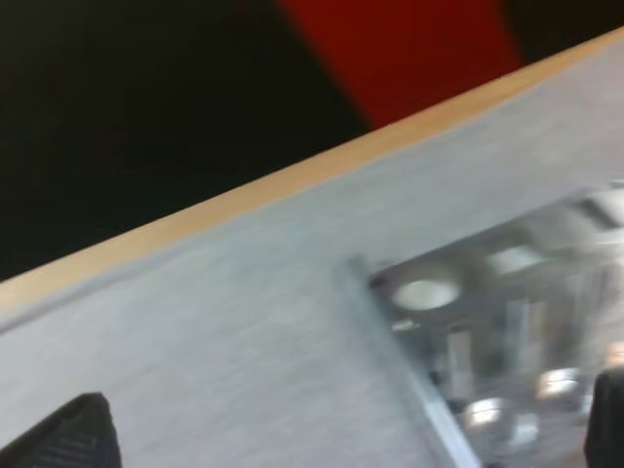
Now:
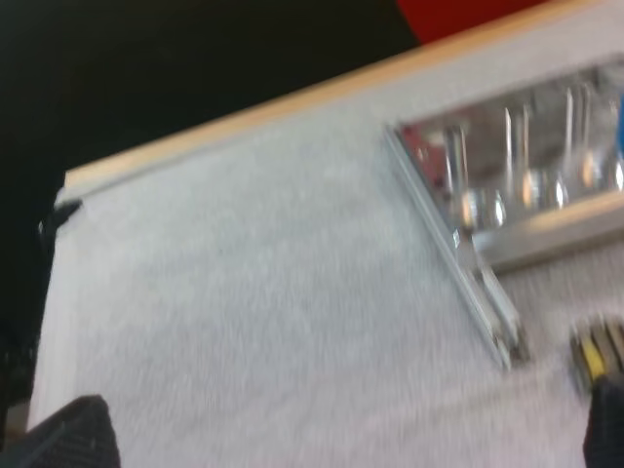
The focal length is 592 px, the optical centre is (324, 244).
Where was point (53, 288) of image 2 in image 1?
out of view
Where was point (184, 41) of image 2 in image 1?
[76, 108]
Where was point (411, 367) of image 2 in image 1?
out of view
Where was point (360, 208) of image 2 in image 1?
[321, 379]
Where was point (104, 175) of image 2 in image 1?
out of view
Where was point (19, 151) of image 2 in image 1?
out of view
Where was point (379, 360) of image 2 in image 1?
out of view
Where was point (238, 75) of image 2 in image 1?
[146, 140]
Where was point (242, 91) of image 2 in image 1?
[152, 157]
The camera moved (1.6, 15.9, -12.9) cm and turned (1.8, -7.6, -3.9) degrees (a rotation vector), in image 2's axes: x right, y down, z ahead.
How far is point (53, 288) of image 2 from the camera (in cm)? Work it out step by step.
Same point in image 1: out of view, so can't triangulate
Depth ≈ 60.4 cm
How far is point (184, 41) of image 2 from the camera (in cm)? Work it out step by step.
Same point in image 1: (76, 108)
Lens distortion: small
Corrected for the turn = (76, 108) rotated by (-1.8, 7.6, 3.9) degrees = (174, 120)
Shift in y = 120 − 41 = 79 px
Pixels from centre = 120 − 244 = -124 px
Depth = (focal length × move down − pixels from centre × move ahead) ÷ shift = (592 × 15.9 − (-124) × (-12.9)) ÷ 79 = (9412.8 − 1599.6) ÷ 79 = 7813.2 ÷ 79 = 98.9 cm
